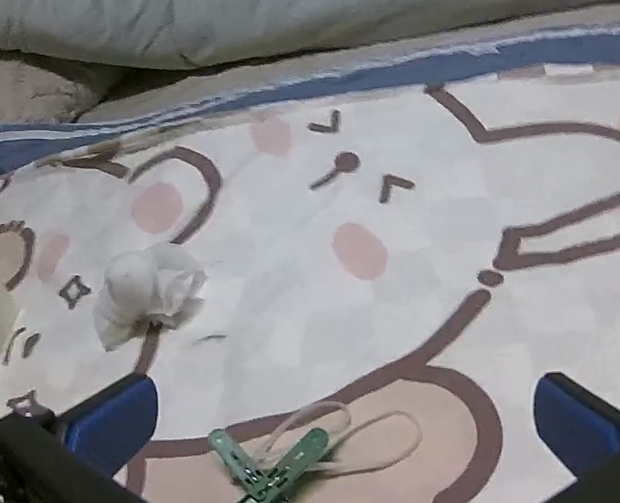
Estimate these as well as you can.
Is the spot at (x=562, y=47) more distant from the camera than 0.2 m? Yes
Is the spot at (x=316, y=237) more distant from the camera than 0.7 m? No
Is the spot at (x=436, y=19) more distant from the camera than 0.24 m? Yes
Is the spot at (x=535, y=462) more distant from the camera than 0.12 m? Yes
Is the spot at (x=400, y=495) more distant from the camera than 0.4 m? No
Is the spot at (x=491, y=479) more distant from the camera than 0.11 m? Yes
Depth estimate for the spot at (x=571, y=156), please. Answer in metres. 0.367
